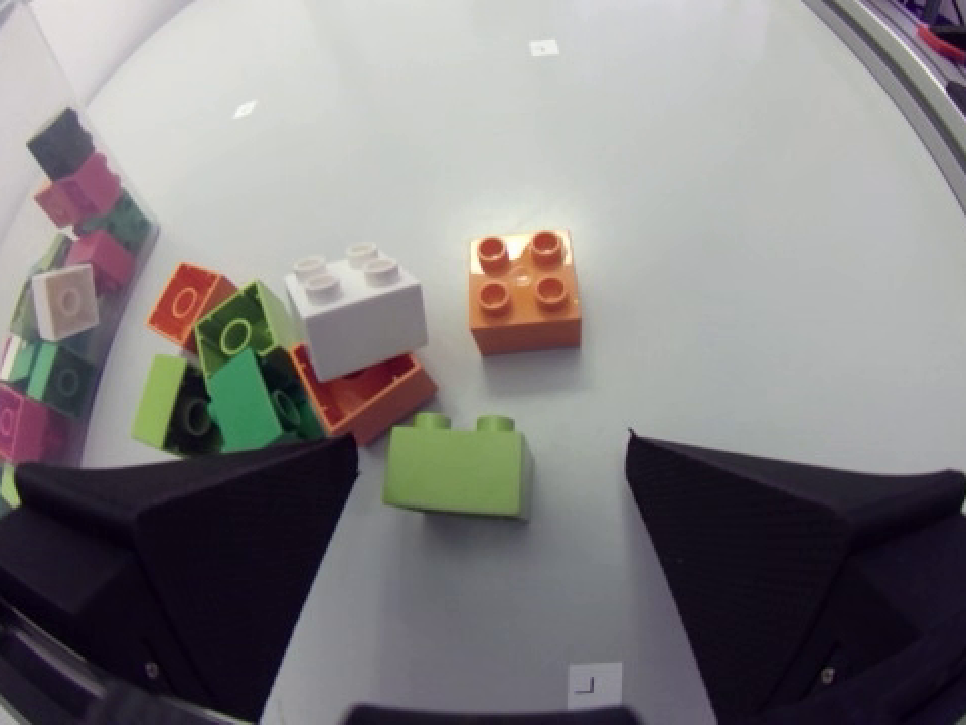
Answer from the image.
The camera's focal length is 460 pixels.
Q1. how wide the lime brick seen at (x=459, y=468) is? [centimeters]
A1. 2.0 cm

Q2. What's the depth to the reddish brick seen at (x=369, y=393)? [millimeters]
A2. 126 mm

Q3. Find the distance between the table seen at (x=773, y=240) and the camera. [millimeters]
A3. 145 mm

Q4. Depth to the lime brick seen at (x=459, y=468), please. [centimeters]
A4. 9.8 cm

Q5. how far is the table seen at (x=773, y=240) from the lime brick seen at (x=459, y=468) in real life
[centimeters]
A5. 13.8 cm

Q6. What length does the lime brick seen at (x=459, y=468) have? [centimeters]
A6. 3.3 cm

